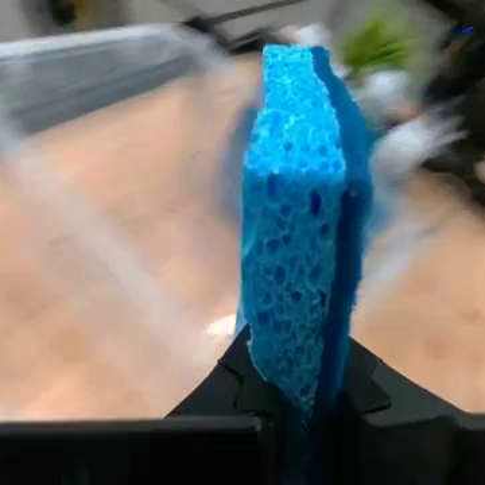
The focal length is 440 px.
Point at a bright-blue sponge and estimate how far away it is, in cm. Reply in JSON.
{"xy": [306, 175], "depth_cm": 6.2}
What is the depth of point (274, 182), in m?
0.06
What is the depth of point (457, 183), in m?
0.66
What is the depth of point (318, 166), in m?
0.06
